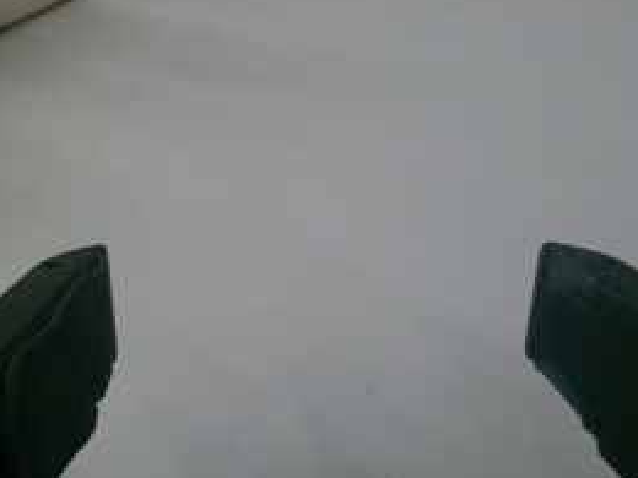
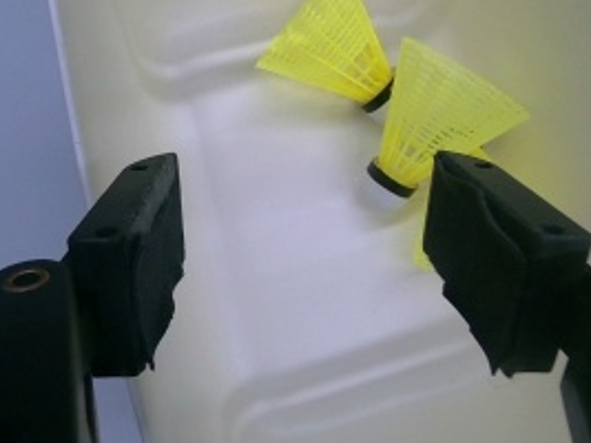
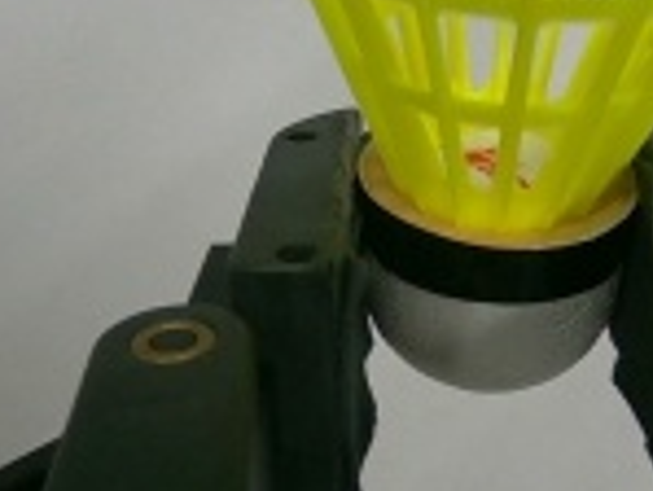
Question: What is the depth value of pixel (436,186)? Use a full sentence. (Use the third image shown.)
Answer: The range from the camera to pixel (436,186) is 8.9 cm.

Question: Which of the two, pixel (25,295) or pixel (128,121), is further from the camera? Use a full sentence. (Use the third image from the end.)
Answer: Of pixel (25,295) and pixel (128,121), the more remote from the camera is pixel (128,121).

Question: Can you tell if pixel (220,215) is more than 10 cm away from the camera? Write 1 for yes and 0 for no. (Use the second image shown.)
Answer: 1

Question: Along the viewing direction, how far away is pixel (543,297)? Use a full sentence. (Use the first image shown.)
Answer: Pixel (543,297) has a depth from the camera of 9.6 cm.

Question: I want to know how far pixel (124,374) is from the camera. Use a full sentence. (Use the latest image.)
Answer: Relative to the camera, pixel (124,374) sits at a depth of 7.5 cm.

